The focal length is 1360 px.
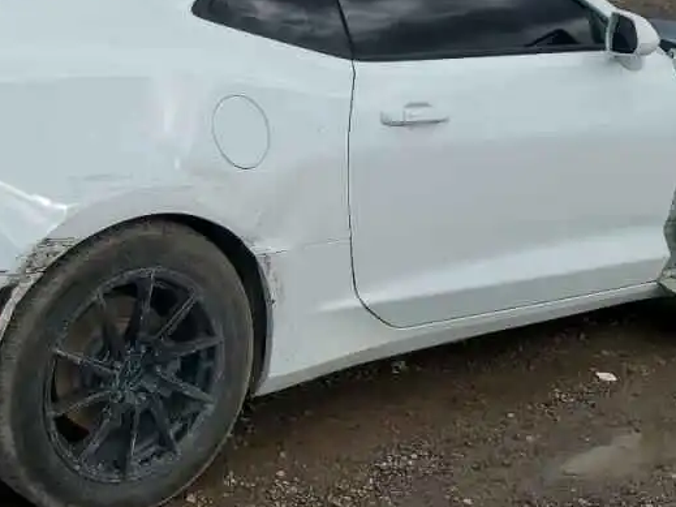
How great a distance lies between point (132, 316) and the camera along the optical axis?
132 inches

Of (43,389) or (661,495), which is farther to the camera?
(661,495)

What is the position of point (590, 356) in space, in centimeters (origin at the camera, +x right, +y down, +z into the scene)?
(87, 36, 490)

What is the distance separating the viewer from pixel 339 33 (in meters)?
3.80

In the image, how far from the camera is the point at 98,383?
3.34 metres

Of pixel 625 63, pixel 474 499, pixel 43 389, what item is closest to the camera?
pixel 43 389

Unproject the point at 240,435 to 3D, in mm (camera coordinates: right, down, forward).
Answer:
(-293, 544, 4076)

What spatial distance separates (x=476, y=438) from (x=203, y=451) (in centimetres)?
96

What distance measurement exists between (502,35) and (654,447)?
1.32m

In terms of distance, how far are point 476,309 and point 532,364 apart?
2.22 ft

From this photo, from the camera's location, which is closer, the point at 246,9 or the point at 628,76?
the point at 246,9

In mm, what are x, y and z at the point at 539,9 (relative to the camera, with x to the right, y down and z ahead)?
(633, -772, 4398)

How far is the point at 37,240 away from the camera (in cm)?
302

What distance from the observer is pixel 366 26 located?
153 inches

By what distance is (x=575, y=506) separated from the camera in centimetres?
380

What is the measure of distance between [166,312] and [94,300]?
246 millimetres

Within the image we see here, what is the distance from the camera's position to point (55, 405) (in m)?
3.24

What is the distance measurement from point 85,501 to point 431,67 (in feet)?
5.19

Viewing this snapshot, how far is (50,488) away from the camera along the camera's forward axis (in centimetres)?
329

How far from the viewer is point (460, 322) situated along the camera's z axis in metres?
4.16

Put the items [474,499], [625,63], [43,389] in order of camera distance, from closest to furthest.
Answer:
[43,389]
[474,499]
[625,63]

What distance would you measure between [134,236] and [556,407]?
176 centimetres
